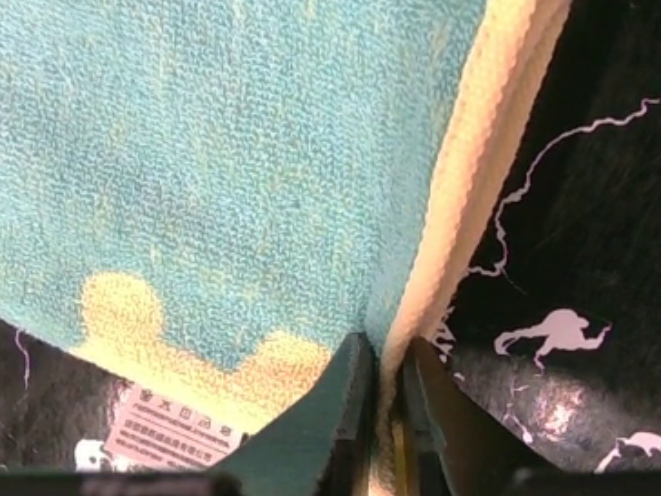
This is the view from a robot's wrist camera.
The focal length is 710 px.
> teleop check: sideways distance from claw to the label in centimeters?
6.4 centimetres left
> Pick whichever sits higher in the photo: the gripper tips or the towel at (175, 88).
The towel at (175, 88)
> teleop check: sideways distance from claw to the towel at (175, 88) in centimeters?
4.3 centimetres left
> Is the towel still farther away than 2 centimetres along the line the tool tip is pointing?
Yes
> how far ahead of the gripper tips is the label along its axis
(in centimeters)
0.9 centimetres
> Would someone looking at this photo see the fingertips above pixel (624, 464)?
Yes
